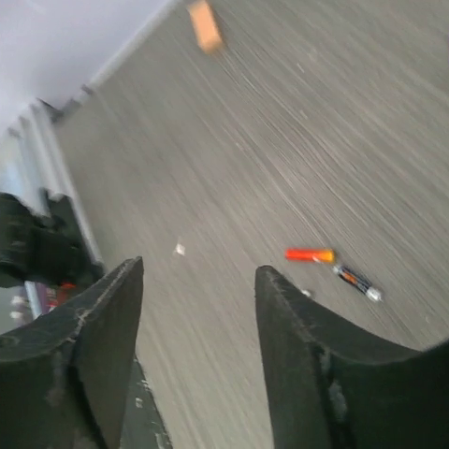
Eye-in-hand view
(1) Do you know how far the fingertips are from the orange block at (207, 30)? Report lengths in centimeters.
Solution: approx. 42.0cm
(2) Which way, and how far, should the hand shift sideways to be centered on the orange-red battery at (303, 254)? Report lengths in centimeters.
Solution: right 8.8cm
(3) Would moving the gripper 30cm in its pointing direction leave it still before the orange-red battery at (303, 254)? Yes or no?
Solution: no
